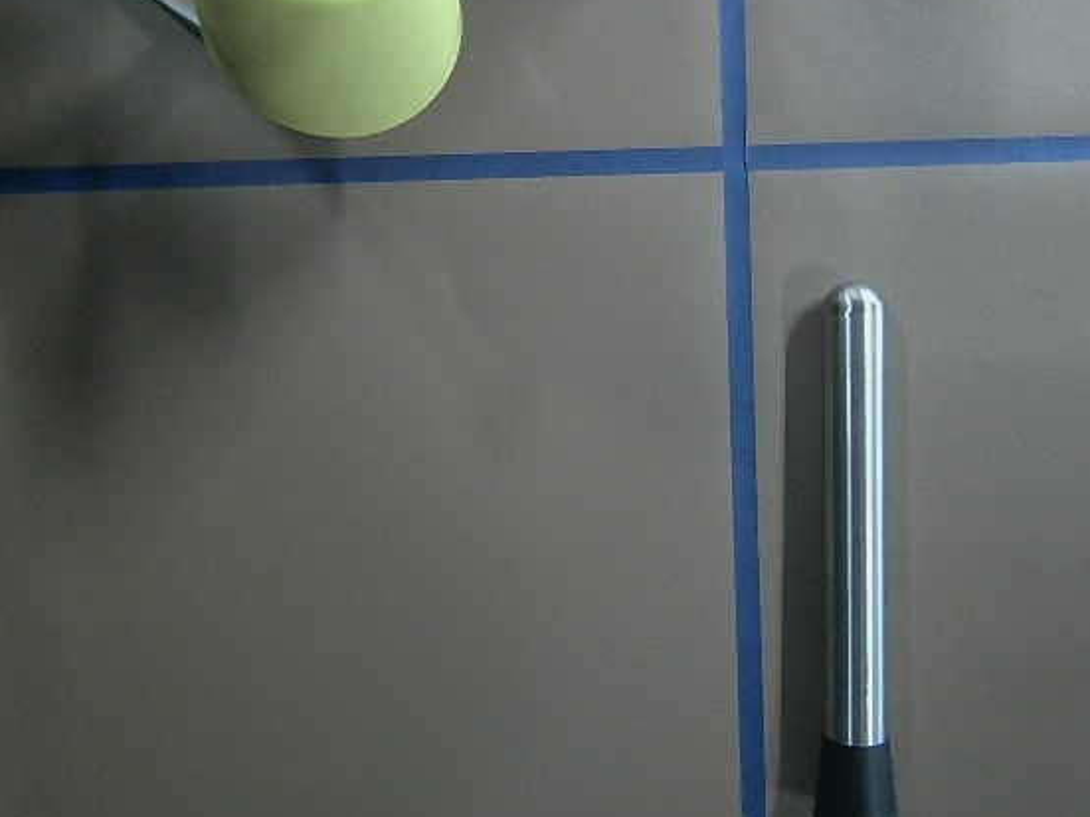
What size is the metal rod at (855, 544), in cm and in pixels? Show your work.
True size ≈ 17.4 cm
Edges: (855, 285), (855, 746)
Size in pixels = 746 - 285 = 461 px
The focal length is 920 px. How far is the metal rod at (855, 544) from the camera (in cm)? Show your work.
Distance = focal length · true size / size in pixels = 920 · 17.4 / 461 = 34.7 cm
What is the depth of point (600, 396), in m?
0.358
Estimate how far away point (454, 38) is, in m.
0.268
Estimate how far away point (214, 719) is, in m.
0.360
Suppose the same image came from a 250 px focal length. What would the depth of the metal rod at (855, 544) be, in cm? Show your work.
Distance = focal length · true size / size in pixels = 250 · 17.4 / 461 = 9.4 cm
